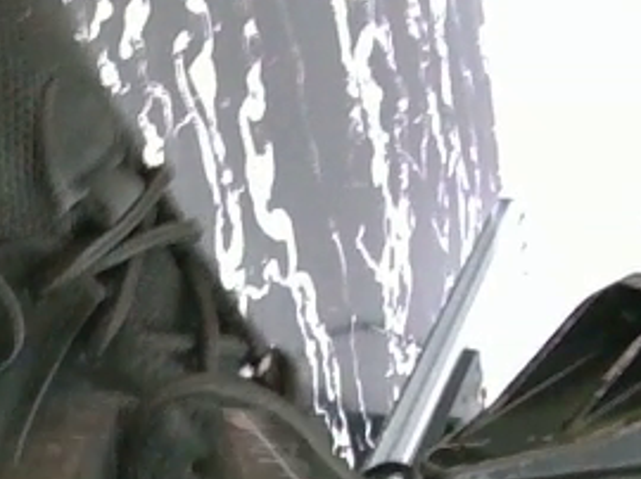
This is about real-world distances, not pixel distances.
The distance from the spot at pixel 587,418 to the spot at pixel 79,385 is 13.3 centimeters.
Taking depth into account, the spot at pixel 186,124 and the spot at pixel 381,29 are 21.9 centimeters apart.
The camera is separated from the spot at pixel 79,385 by 16.3 centimeters.
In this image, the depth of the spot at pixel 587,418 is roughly 23.8 centimeters.
